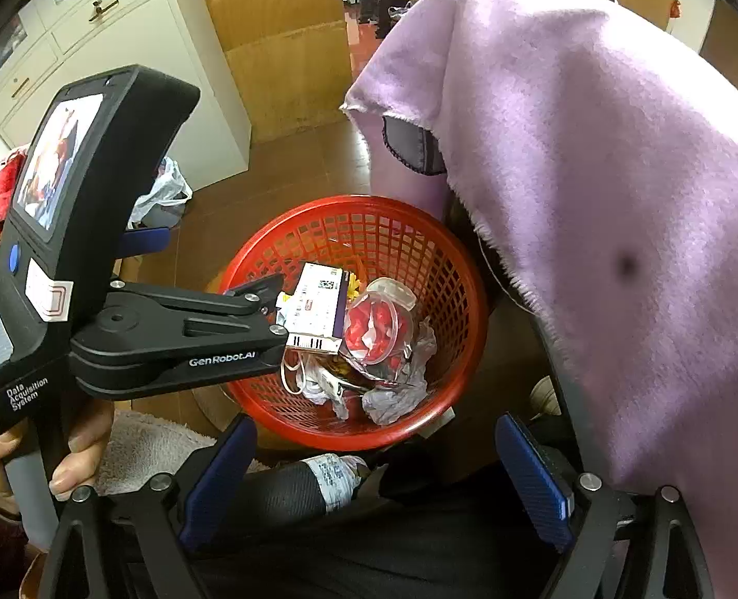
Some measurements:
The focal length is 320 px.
For the spot at column 423, row 424 versus the spot at column 242, row 98, the deeper object is the spot at column 242, row 98.
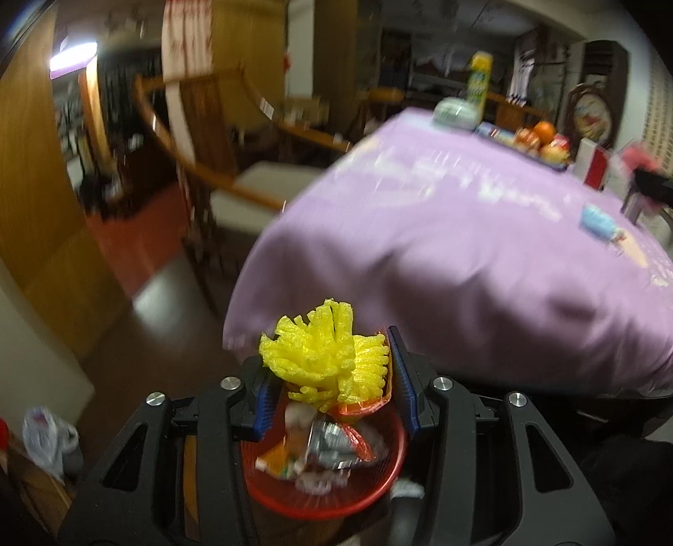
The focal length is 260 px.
For the spot at column 308, row 346 versus the spot at column 529, row 262, the deeper object is the spot at column 529, row 262.
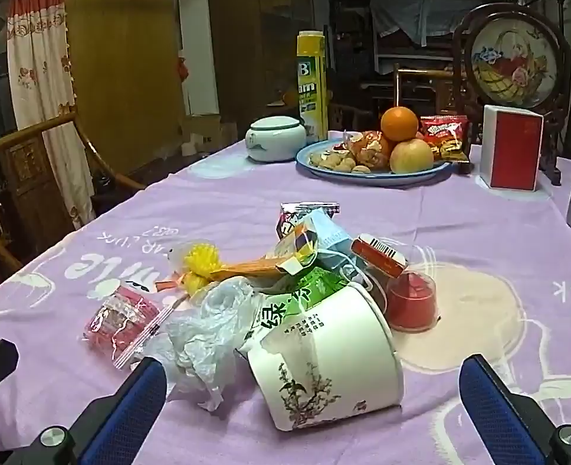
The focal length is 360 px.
For the spot at column 347, row 29 versus the spot at column 321, row 188, the deeper object is the spot at column 347, row 29.
